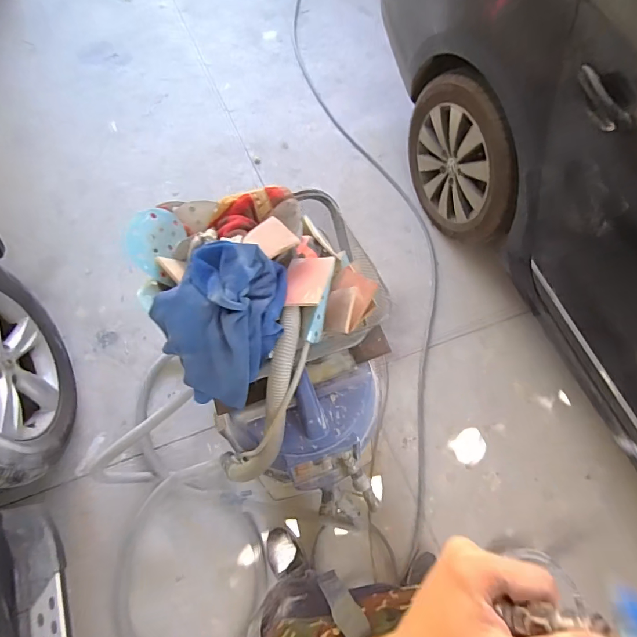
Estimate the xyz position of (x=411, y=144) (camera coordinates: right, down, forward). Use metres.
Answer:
(0.376, -0.709, 1.637)

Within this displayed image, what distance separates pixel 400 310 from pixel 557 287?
0.516 m

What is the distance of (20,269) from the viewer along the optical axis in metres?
1.469

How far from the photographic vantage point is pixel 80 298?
1.527m

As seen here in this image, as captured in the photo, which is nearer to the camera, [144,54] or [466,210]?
[466,210]

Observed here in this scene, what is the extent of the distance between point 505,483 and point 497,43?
1.325 m

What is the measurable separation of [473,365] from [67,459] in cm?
142.4

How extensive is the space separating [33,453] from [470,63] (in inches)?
65.18

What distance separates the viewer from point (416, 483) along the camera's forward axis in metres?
1.333

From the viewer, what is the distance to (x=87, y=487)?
4.178ft

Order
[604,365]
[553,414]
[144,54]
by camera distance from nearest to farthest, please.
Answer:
[604,365]
[553,414]
[144,54]

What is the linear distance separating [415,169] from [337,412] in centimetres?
126.3

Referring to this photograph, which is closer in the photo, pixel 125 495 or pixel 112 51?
pixel 125 495

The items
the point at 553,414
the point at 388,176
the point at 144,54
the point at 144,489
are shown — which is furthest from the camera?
the point at 144,54

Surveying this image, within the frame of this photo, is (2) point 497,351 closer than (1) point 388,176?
Yes

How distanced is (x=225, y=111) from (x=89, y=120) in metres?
0.634

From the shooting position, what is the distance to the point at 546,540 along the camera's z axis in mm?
1275

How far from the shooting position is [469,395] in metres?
1.431

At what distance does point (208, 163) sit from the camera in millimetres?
1852

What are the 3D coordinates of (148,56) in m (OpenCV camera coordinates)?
(-0.881, -1.360, 2.089)

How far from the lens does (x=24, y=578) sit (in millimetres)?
948

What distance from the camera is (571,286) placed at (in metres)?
1.138

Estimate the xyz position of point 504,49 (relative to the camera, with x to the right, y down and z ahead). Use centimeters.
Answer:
(50.4, -72.8, 109.0)
